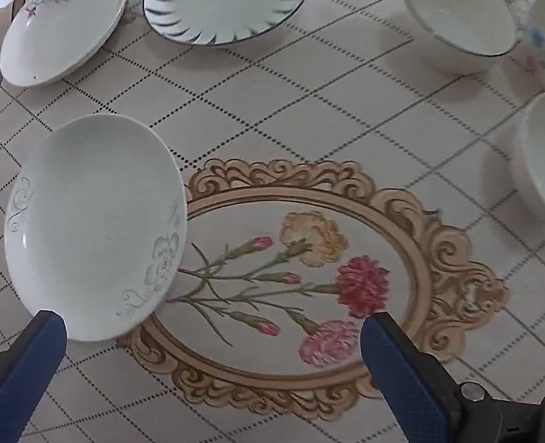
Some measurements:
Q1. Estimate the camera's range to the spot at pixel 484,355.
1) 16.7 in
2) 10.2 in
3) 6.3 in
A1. 2

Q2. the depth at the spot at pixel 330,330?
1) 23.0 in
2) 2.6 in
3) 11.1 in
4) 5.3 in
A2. 3

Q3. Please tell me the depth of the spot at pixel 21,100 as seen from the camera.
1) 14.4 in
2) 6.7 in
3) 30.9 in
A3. 1

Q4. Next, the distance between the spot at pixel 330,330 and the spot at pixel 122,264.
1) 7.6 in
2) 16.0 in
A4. 1

